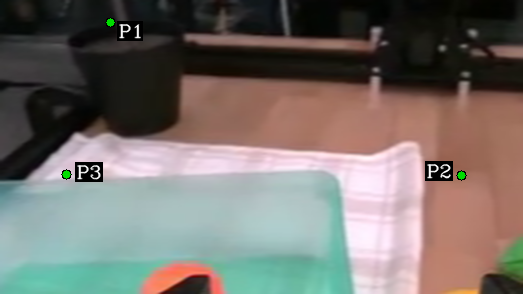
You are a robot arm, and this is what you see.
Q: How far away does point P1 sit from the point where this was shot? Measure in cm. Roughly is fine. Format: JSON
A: {"result_cm": 62}
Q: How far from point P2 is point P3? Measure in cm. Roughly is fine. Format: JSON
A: {"result_cm": 36}
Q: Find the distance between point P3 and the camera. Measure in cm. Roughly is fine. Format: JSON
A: {"result_cm": 51}
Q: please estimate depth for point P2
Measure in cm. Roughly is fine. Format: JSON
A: {"result_cm": 49}
